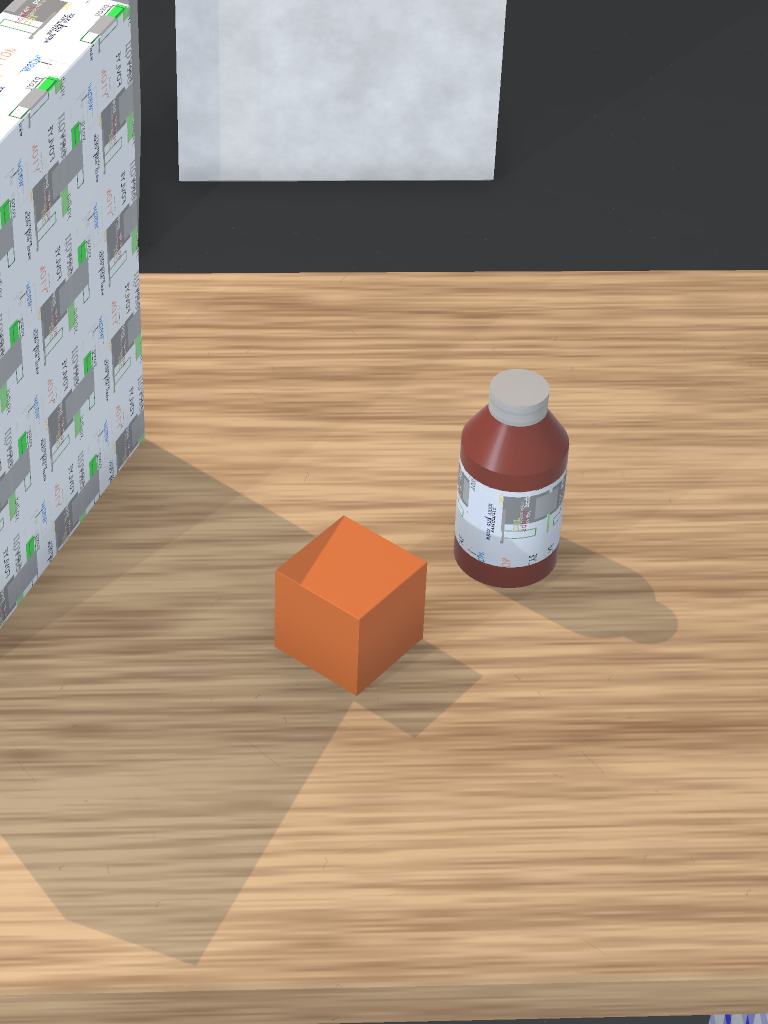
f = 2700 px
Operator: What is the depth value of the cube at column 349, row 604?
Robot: About 1.32 m.
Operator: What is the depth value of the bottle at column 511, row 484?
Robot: About 1.37 m.
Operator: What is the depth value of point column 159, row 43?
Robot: About 3.32 m.
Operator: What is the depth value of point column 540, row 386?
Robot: About 1.36 m.
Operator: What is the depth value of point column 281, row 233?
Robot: About 3.04 m.
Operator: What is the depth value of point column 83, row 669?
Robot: About 1.36 m.
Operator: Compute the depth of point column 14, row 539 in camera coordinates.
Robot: About 1.36 m.
